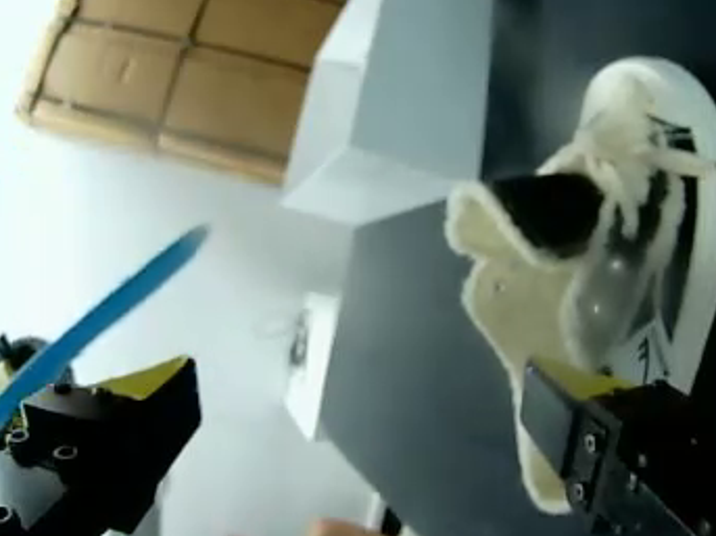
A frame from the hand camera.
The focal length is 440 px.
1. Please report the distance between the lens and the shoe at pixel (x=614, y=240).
It's about 6.4 inches away.
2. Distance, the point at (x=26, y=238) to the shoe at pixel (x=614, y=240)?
They're about 69.0 inches apart.
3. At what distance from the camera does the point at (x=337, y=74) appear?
Roughly 29.4 inches from the viewpoint.
